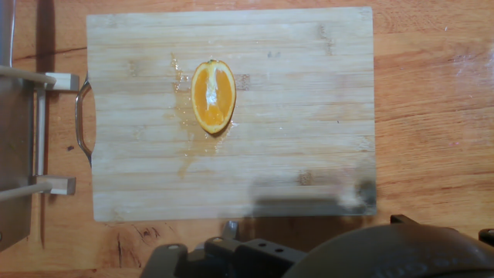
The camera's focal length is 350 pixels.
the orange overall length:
78 millimetres
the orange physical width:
49 millimetres
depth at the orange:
374 millimetres
